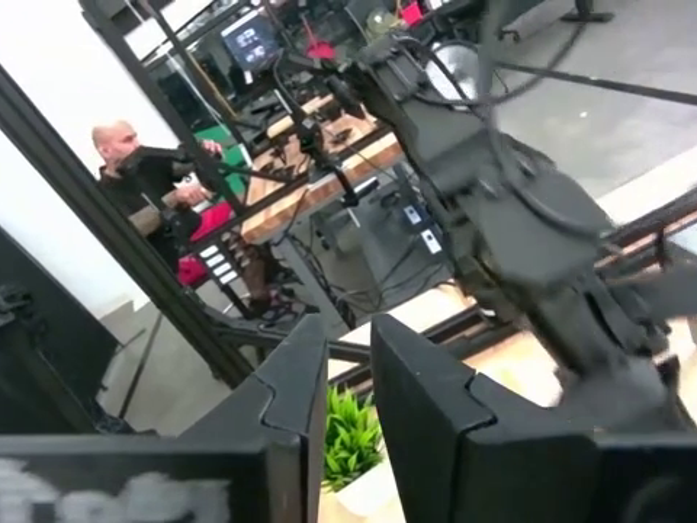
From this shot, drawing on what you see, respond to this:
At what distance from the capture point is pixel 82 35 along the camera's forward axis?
10.231 feet

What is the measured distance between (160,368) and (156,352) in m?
0.27

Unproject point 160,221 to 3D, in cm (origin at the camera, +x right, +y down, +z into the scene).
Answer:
(-71.8, -15.2, 174.4)

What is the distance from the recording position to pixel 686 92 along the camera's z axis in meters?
2.46

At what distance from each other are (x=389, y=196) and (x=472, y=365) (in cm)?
211.5

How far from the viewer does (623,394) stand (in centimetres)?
26.9

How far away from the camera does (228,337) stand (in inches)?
23.99

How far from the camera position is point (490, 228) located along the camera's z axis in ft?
0.92

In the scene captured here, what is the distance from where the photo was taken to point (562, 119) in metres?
2.92

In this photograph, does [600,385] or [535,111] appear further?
[535,111]

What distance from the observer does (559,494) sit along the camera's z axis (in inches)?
1.72

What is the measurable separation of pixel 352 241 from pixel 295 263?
1.25 metres

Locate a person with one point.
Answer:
(148, 166)

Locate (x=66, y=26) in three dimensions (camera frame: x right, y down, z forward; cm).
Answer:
(-194.7, -161.8, 306.8)

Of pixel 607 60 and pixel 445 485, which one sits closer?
pixel 445 485

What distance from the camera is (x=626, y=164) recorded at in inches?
88.48

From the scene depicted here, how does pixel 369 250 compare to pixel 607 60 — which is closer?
pixel 369 250

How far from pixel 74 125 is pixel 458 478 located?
390.4 cm
